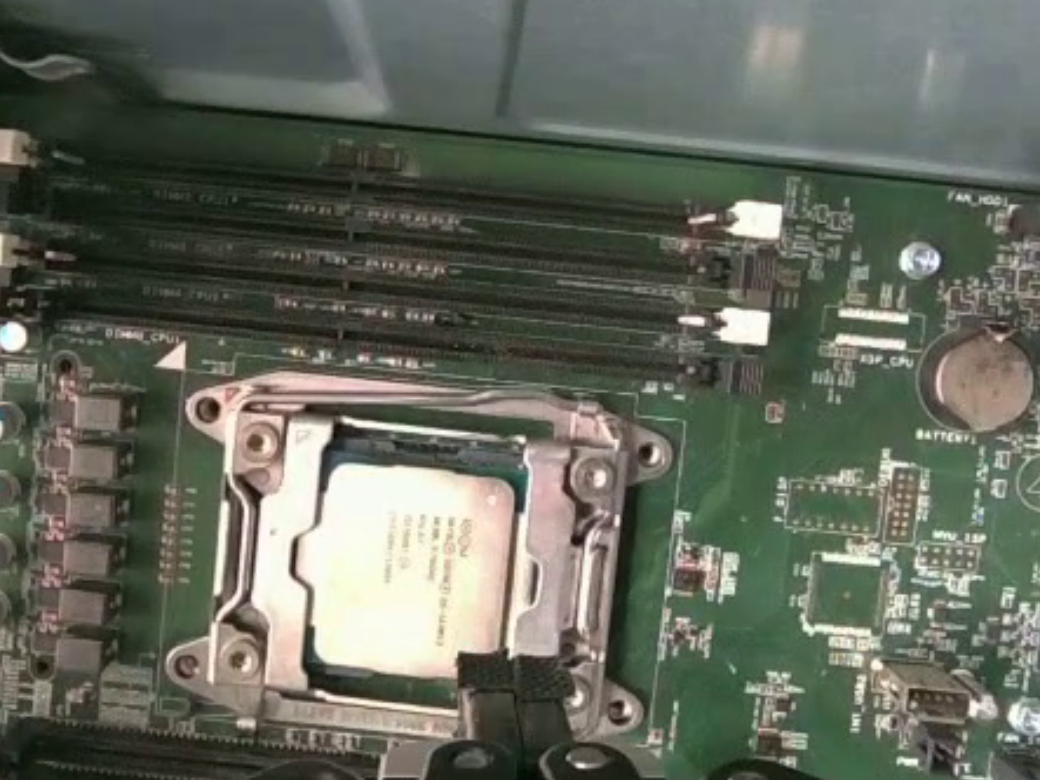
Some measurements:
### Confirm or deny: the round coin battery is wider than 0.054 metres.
No.

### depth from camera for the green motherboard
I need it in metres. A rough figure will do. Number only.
0.20

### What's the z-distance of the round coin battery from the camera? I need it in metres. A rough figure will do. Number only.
0.19

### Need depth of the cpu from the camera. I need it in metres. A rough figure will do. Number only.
0.19

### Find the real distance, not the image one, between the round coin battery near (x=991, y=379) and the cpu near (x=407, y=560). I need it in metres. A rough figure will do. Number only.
0.13

